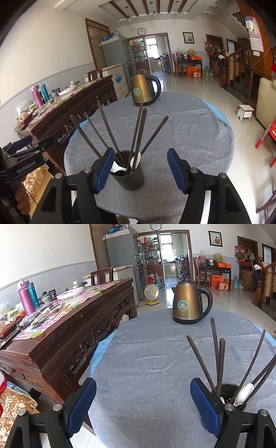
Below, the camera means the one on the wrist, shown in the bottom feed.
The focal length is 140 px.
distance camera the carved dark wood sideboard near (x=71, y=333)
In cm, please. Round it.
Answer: The camera is 43 cm from the carved dark wood sideboard near (x=71, y=333).
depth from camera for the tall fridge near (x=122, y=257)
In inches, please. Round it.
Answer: I'd say 106 in.
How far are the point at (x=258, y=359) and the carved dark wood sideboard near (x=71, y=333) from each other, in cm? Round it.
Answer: Looks like 70 cm.
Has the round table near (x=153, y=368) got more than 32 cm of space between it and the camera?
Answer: Yes.
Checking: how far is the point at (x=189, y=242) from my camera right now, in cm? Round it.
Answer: I'd estimate 354 cm.
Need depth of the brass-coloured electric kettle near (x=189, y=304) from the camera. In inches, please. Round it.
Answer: The camera is 24 in from the brass-coloured electric kettle near (x=189, y=304).
